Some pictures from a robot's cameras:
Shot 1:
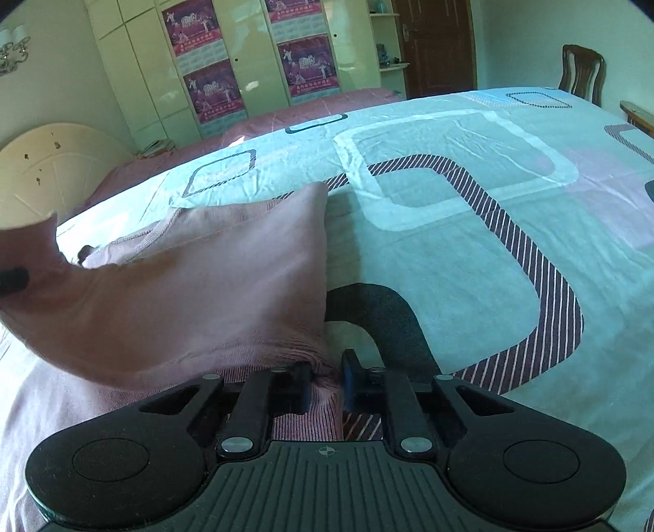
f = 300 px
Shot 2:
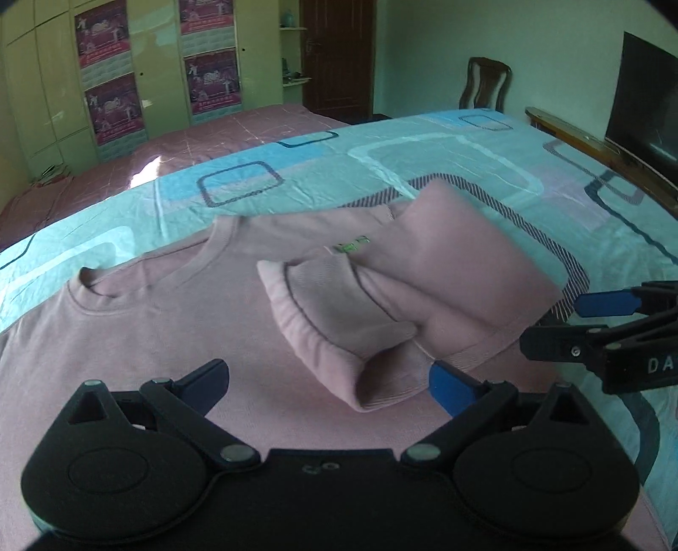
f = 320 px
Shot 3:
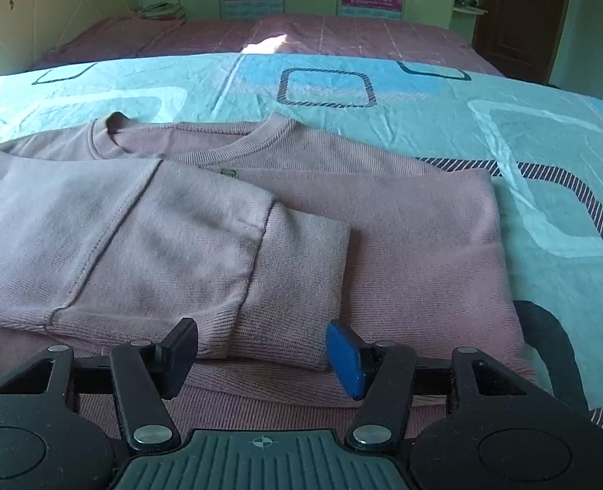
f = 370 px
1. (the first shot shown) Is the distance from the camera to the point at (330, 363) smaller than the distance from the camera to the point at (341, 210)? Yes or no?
Yes.
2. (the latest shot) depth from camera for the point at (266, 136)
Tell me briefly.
Close to 29.9 cm.
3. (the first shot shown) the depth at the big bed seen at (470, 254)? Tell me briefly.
The camera is 18.6 cm from the big bed seen at (470, 254).
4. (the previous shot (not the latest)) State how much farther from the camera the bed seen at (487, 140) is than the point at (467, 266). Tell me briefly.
I'd say 24.2 cm.
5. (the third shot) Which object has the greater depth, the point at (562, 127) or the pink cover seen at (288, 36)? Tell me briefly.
That's the pink cover seen at (288, 36).
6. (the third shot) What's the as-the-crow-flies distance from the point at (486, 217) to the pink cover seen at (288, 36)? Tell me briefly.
Close to 126.4 cm.
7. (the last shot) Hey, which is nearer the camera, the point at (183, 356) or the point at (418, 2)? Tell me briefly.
Closer: the point at (183, 356)
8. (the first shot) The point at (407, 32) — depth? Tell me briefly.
The depth is 202.5 cm.
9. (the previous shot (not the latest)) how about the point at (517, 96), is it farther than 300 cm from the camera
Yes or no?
No.
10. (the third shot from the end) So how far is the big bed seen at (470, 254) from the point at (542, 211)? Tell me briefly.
They're about 8.7 cm apart.
